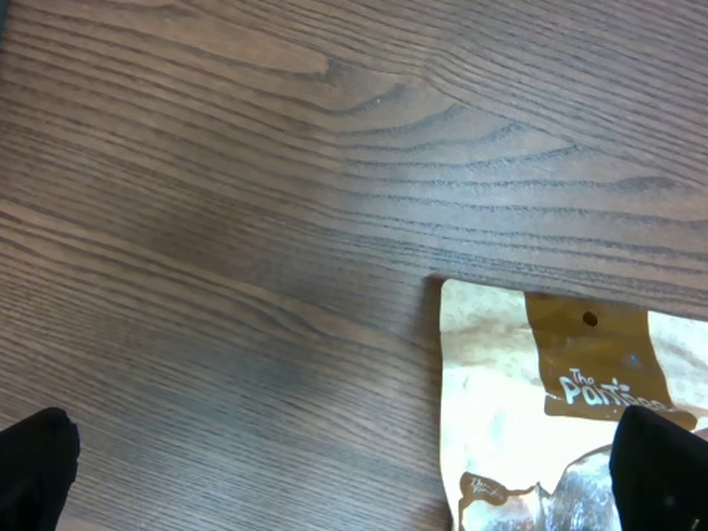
<question>What's the camera's distance to point [53, 158], in cm? Format: JSON</question>
<answer>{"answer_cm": 24.3}</answer>
<question>What's the camera's distance to point [456, 133], in cm? Format: JSON</question>
<answer>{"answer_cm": 24.9}</answer>
<question>What's the camera's distance to point [664, 267], in cm? Format: JSON</question>
<answer>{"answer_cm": 26.1}</answer>
<question>What's the camera's distance to point [527, 494], in cm? Format: JSON</question>
<answer>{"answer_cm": 25.4}</answer>
